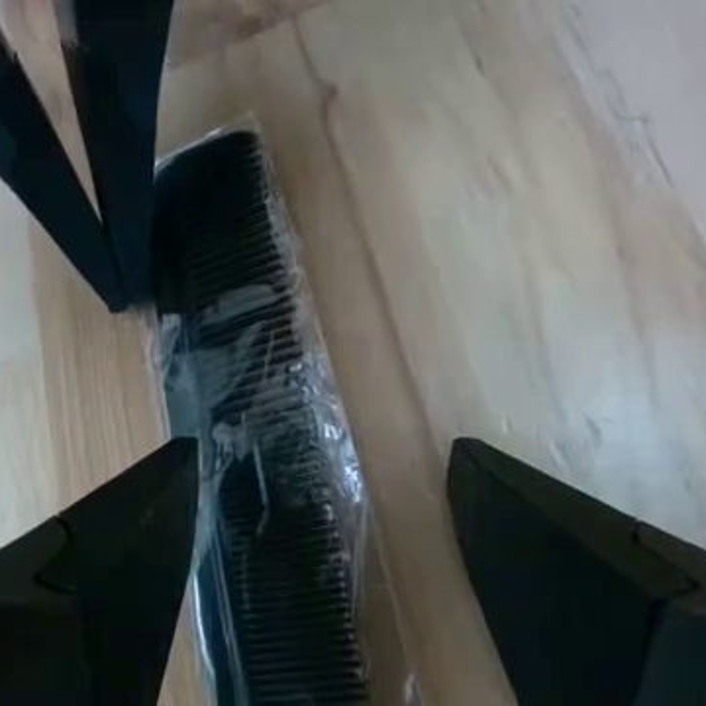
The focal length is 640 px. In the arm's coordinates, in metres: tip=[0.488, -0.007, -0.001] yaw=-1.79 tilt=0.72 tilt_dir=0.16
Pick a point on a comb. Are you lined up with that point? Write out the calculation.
Comb: at (255, 452)
Where the gripper would land if it went straight down: (334, 467)
Offset right in the picture: about -0.015 m
Offset up in the picture: about 0.004 m
Picture right, in the arm's axes = (cos(yaw), sin(yaw)) = (cos(-1.79), sin(-1.79)) = (-0.217, -0.976)
Picture up, in the arm's axes = (-sin(yaw), cos(yaw)) = (0.976, -0.217)
Move = offset right * picture right + offset up * picture up = -0.015 * (-0.217, -0.976) + 0.004 * (0.976, -0.217) = (0.007, 0.014) m
Goal = tip + move = (0.488, -0.007) + (0.007, 0.014) = (0.495, 0.007) m
Distance to move = sqrt(0.007^2 + 0.014^2) = 0.016 m
Lined up (within 0.02 m)? 0.016 < 0.02, so yes
